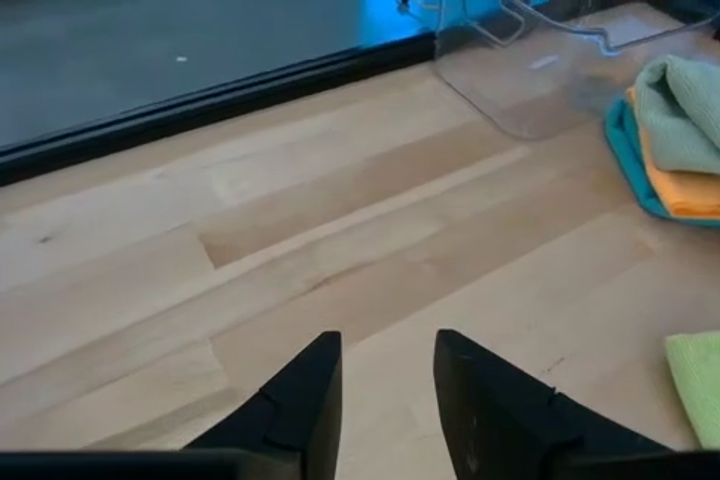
[INFO] jaw alignment to the teal towel at x=631, y=149: 244 mm to the right, 14 mm up
[INFO] L/R offset from the jaws to the orange towel at x=704, y=189: 265 mm to the right
[INFO] the orange towel at x=704, y=189 approach-axis distance ahead of gripper: 263 mm
